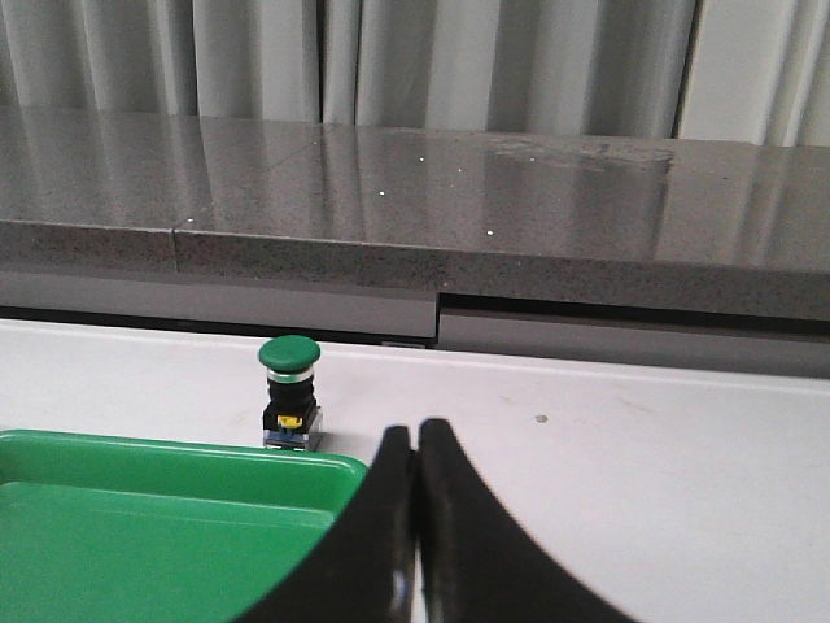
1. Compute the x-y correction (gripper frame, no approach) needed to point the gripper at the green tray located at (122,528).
Left: 16.5 centimeters and down: 17.7 centimeters.
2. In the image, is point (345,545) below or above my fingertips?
Below.
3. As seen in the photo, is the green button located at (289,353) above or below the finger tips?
Above.
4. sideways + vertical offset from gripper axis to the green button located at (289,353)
Left: 8.0 centimeters and down: 10.1 centimeters.
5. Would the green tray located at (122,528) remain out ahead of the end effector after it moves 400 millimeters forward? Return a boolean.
False
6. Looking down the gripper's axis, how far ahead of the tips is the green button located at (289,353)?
26.0 centimeters.
